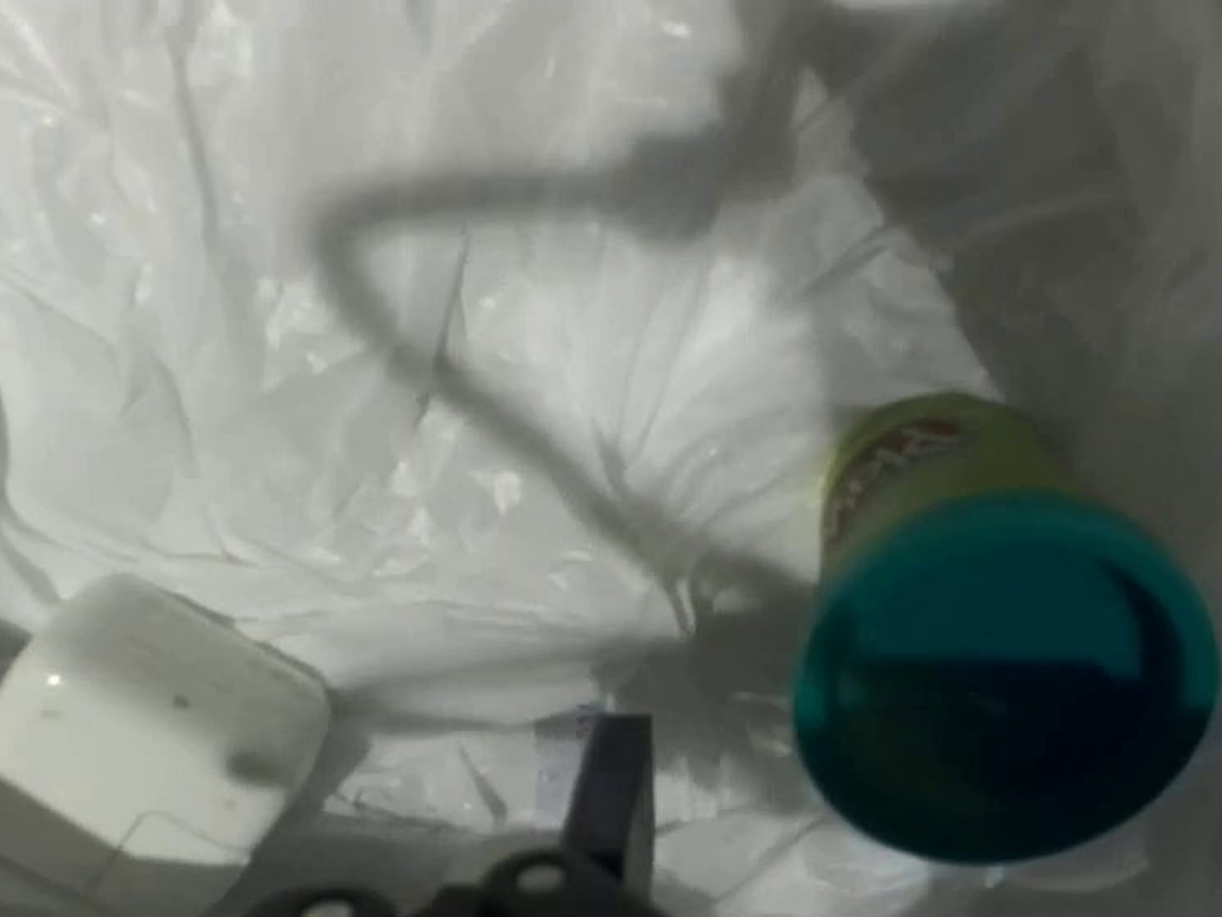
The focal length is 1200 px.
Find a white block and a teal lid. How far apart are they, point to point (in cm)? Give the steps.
White block: pixel (136, 753), depth ≈ 18.5 cm
Teal lid: pixel (1007, 668), depth ≈ 14.8 cm
Offset across the image ≈ 12.8 cm
Depth offset = 18.5 − 14.8 = 3.7 cm
Total distance = √(offset across the image² + depth offset²) = √(12.8² + 3.7²) = 13.3 cm
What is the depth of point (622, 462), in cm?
18.9
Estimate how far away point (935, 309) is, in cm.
17.6
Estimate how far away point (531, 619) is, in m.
0.202
